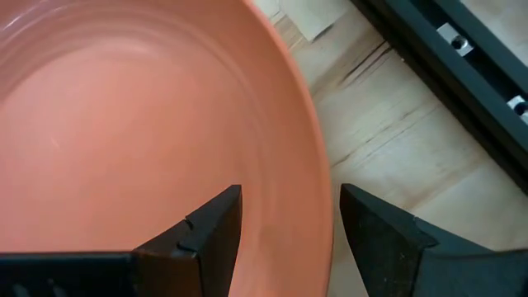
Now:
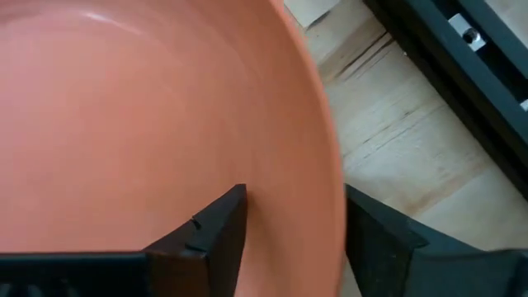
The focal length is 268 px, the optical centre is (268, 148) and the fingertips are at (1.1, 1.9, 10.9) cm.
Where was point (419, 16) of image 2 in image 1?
[411, 27]
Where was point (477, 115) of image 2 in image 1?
[470, 114]
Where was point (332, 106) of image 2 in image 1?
[334, 110]
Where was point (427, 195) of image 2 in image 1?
[427, 189]
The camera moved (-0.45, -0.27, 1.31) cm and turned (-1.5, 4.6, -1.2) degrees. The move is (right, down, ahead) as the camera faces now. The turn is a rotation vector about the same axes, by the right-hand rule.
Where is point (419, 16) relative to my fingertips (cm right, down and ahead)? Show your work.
Same point in image 1: (411, 27)
Lens distortion: small
Corrected for the turn = (411, 27) rotated by (1.5, -4.6, 1.2) degrees = (388, 26)
Disparity in x = 388 − 419 = -31 px
Pixels from centre = 388 − 268 = 120 px
Depth = (focal length × move right − pixels from centre × move ahead) / disparity = (268 × (-0.45) − 120 × 1.31) / (-31) = (-120.6 − 157.2) / (-31) = -277.8 / (-31) = 9.0 cm
Right of the camera = (x − centre x) × depth / focal length = (419 − 268) × 9.0 / 268 = 5.1 cm
Down from the camera = (y − centre y) × depth / focal length = (16 − 148) × 9.0 / 268 = -4.4 cm
Offset = (right, down, depth) − fingertips = (5.1, -4.4, 9.0) − (1.1, 1.9, 10.9) = (4.0, -6.3, -1.9) cm
Between the fingers? no
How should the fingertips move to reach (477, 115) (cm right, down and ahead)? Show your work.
Same point in image 1: (470, 114)
Lens distortion: small
Corrected for the turn = (470, 114) rotated by (1.5, -4.6, 1.2) degrees = (439, 113)
Disparity in x = 439 − 477 = -38 px
Pixels from centre = 439 − 268 = 171 px
Depth = (focal length × move right − pixels from centre × move ahead) / disparity = (268 × (-0.45) − 171 × 1.31) / (-38) = (-120.6 − 224.01) / (-38) = -344.61 / (-38) = 9.1 cm
Right of the camera = (x − centre x) × depth / focal length = (477 − 268) × 9.1 / 268 = 7.1 cm
Down from the camera = (y − centre y) × depth / focal length = (115 − 148) × 9.1 / 268 = -1.1 cm
Offset = (right, down, depth) − fingertips = (7.1, -1.1, 9.1) − (1.1, 1.9, 10.9) = (6.0, -3.0, -1.8) cm
Between the fingers? no
